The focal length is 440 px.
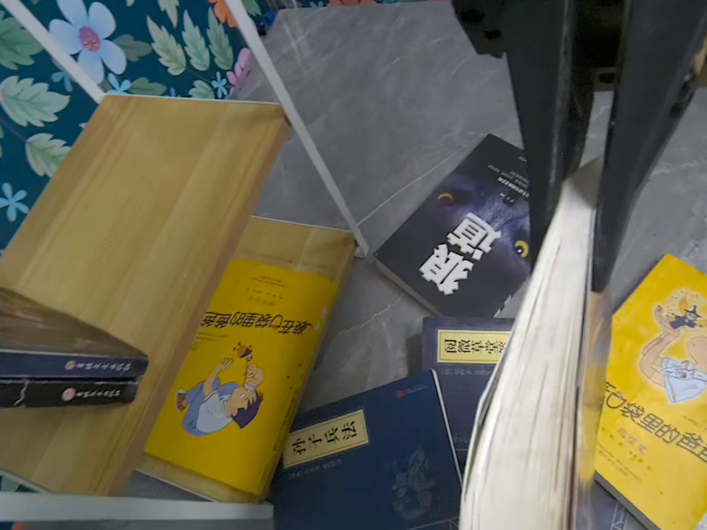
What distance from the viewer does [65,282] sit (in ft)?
1.170

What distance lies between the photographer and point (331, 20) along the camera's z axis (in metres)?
0.812

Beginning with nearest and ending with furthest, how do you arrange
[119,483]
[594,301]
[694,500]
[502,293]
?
1. [594,301]
2. [119,483]
3. [694,500]
4. [502,293]

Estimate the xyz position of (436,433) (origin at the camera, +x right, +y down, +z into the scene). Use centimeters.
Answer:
(7.5, 14.3, 38.0)

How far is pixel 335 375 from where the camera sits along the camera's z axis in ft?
1.577

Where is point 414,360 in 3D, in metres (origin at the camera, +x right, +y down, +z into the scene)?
(0.065, 0.096, 0.458)

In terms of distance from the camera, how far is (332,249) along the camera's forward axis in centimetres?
51.4

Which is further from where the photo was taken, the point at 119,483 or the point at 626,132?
the point at 119,483

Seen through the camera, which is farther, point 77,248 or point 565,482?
point 77,248

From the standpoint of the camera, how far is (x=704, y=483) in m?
0.303

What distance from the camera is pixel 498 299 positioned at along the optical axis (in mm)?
447

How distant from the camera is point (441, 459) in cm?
36.8

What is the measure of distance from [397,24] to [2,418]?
2.291ft

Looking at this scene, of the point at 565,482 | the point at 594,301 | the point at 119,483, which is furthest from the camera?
the point at 119,483

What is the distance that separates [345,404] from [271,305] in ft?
0.433

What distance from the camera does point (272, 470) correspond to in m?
0.416

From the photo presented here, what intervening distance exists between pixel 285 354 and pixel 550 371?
1.242 feet

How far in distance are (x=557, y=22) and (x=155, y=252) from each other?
0.298 metres

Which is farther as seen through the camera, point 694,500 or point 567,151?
point 694,500

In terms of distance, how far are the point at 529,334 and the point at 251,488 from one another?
0.365 m

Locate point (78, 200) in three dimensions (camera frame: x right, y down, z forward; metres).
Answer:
(-0.219, -0.045, 0.400)

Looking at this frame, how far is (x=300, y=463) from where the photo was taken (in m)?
0.426

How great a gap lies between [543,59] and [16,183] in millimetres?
587
